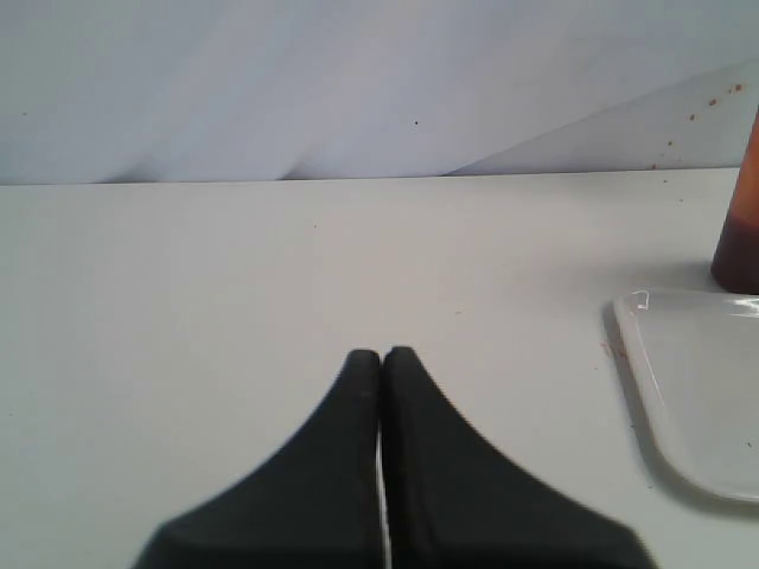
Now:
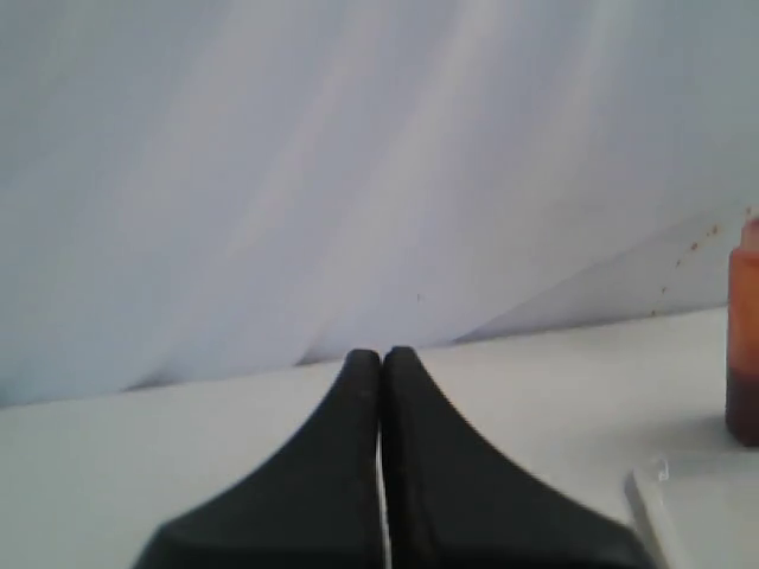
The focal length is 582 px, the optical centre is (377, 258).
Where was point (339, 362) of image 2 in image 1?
[328, 183]
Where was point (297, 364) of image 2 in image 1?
[282, 179]
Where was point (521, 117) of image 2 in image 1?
out of view
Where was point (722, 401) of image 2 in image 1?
[712, 250]
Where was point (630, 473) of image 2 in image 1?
[610, 302]
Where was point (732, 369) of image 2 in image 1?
[732, 215]
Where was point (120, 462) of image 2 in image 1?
[100, 252]
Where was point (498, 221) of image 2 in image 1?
[516, 44]
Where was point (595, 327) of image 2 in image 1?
[594, 174]
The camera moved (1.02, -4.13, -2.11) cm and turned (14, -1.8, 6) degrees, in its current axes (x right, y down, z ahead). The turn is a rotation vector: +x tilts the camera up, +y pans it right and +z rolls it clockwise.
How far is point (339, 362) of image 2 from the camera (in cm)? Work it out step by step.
Same point in image 1: (328, 183)
Lens distortion: small
Without the rotation = (328, 183) rotated by (-14, 1.8, -6) degrees = (346, 330)
Disparity in y = 330 - 362 = -32 px
Pixels from centre = 330 - 258 = 72 px
Depth = (focal length * move down - pixels from centre * move ahead) / disparity = (582 * (-4.13) - 72 * (-2.11)) / (-32) = (-2403.66 - (-151.92)) / (-32) = -2251.74 / (-32) = 70.4 cm
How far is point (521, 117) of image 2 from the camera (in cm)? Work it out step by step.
Same point in image 1: out of view, so can't triangulate
Estimated depth ≈ 63.7 cm
